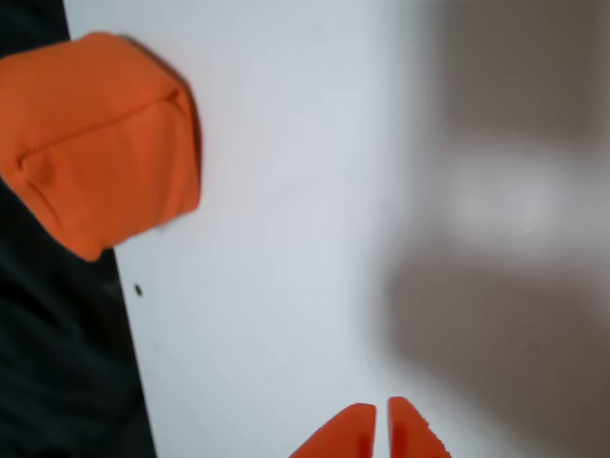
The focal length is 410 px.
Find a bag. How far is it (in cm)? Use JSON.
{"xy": [98, 141], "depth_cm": 13.0}
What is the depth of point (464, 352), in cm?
11.5
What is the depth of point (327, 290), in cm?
13.7
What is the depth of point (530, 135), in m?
0.088
